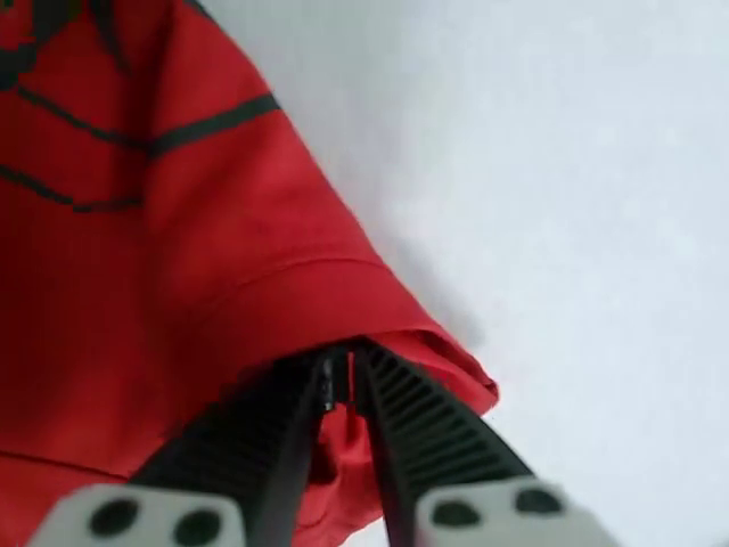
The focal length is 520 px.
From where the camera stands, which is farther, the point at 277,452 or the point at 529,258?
the point at 529,258

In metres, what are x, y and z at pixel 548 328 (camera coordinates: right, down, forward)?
(0.058, 0.019, 0.157)

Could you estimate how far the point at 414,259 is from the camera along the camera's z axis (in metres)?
0.148

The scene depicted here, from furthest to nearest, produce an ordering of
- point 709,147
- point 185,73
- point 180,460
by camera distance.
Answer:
1. point 709,147
2. point 185,73
3. point 180,460

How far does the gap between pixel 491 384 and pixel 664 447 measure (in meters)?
0.068

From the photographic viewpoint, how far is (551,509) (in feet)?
0.243

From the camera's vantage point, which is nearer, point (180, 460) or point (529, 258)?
point (180, 460)

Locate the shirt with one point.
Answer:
(137,285)

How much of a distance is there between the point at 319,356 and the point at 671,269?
107mm

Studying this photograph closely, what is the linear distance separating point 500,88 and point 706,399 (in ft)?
0.399

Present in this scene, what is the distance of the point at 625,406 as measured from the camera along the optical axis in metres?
0.167

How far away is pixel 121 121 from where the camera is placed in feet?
0.408

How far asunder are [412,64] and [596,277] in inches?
3.17

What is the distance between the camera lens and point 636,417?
0.553 ft

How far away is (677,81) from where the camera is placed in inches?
5.30

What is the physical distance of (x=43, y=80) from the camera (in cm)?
11.9

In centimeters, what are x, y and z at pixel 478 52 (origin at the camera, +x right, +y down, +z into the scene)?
(3.0, -5.4, 13.1)

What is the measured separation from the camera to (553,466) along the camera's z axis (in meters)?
0.173
